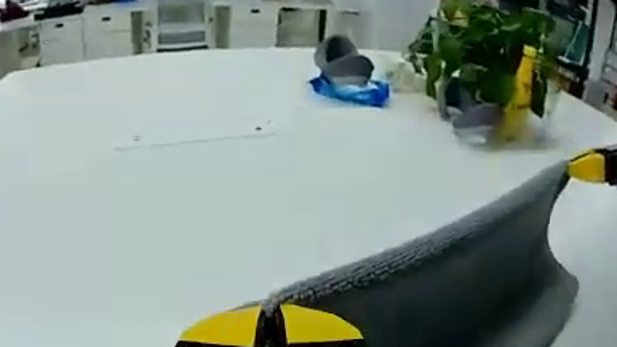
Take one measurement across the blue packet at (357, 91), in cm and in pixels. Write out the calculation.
Actual size: about 16.6 cm
Edge pixels: (313, 88), (388, 94)
Apparent size = sqrt((388 - 313)^2 + (94 - 88)^2) = 75 px
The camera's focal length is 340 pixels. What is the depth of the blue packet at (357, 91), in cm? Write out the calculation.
Depth = focal length * actual size / apparent size = 340 * 16.6 / 75 = 75.3 cm
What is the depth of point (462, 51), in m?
0.630
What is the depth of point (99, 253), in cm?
29.5
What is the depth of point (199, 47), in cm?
260.7
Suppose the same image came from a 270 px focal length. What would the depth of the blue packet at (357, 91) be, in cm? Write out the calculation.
Depth = focal length * actual size / apparent size = 270 * 16.6 / 75 = 59.8 cm
